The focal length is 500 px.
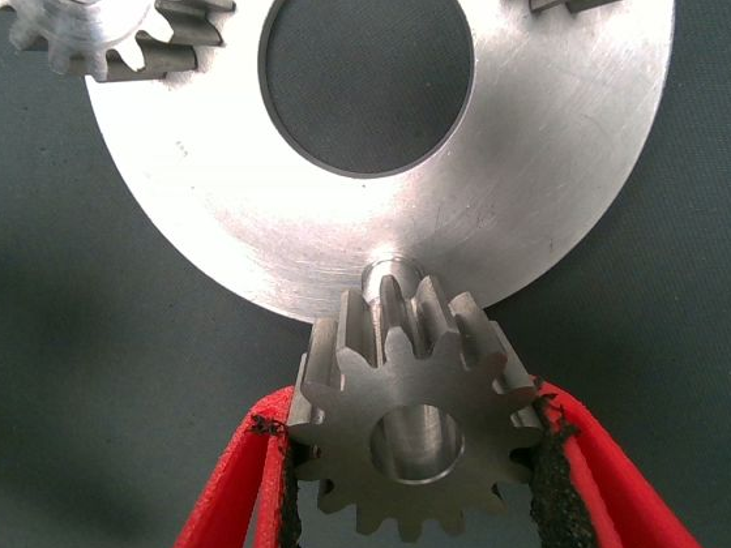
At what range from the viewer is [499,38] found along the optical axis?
0.114 metres

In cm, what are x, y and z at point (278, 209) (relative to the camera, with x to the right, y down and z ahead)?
(-2.3, -1.7, 13.2)

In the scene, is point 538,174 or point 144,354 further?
point 144,354

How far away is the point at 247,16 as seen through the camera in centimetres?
11.3

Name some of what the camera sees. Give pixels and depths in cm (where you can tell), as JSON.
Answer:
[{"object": "peg", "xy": [375, 278]}, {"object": "plate", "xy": [556, 127], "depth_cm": 12.0}, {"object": "smaller gear", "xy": [411, 435], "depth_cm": 9.0}]

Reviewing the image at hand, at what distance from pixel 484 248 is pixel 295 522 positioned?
0.271 feet

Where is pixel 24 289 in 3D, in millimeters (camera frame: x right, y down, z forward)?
(-106, 5, 155)

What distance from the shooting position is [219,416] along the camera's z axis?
0.170 meters

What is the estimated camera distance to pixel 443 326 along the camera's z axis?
0.075m

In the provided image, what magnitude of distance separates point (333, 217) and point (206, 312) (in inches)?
2.10

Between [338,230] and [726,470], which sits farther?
[726,470]

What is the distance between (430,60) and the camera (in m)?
0.119

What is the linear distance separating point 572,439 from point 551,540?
1.6 cm

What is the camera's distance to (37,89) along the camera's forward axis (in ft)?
0.428

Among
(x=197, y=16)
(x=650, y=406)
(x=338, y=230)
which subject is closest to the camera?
(x=197, y=16)

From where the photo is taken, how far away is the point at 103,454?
0.180 meters

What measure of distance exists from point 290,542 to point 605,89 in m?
0.115

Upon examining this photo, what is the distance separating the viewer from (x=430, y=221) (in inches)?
5.07
